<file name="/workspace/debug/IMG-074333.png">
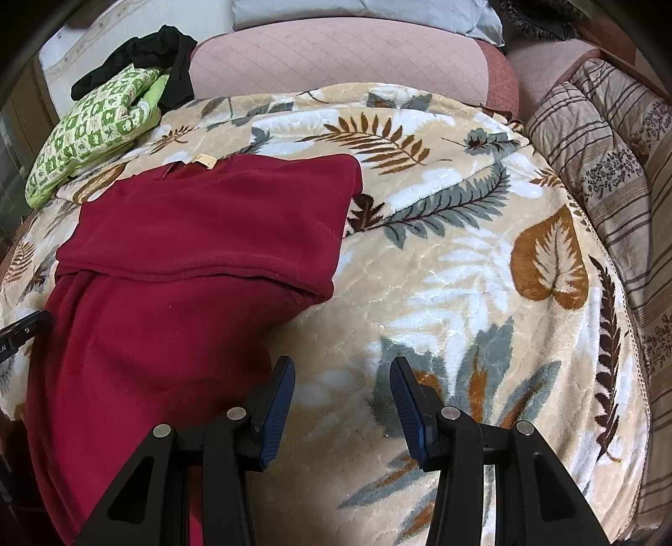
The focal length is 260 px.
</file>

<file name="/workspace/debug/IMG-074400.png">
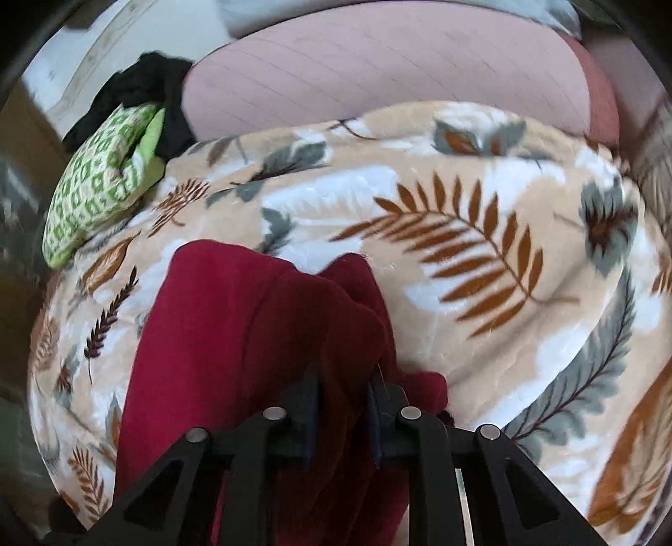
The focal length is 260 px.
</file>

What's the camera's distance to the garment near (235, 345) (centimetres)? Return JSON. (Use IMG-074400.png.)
{"estimate_cm": 12.1}

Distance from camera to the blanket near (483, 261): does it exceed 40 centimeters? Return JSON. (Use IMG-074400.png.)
{"estimate": false}

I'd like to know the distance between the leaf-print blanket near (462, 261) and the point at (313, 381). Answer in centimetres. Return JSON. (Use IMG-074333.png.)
{"estimate_cm": 15.4}

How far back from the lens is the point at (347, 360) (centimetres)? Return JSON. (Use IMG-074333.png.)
{"estimate_cm": 16.5}

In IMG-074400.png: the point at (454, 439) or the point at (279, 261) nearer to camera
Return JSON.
{"estimate": "point at (454, 439)"}

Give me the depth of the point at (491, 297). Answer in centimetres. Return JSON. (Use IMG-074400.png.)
{"estimate_cm": 15.9}

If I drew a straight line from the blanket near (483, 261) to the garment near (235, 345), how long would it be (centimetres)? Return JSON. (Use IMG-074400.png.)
{"estimate_cm": 17.6}

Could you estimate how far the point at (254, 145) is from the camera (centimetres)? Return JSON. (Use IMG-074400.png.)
{"estimate_cm": 31.2}

